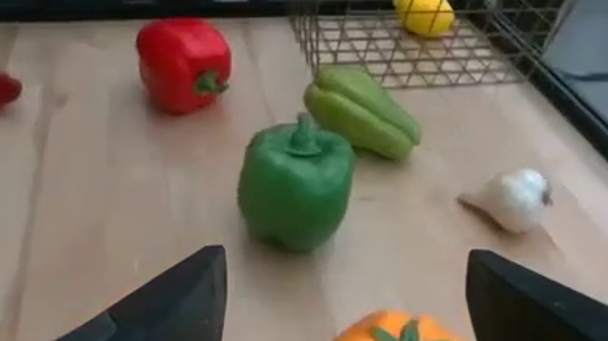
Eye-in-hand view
Which is nearer the right edge of the frame, the green pepper seen at (300,159) or the red pepper seen at (183,49)?
[A] the green pepper [B] the red pepper
Answer: [A]
If a robot misplaced the green pepper seen at (300,159) onto the red pepper seen at (183,49)'s location, which direction in the image fixes it, right or left?
[A] left [B] right
Answer: [B]
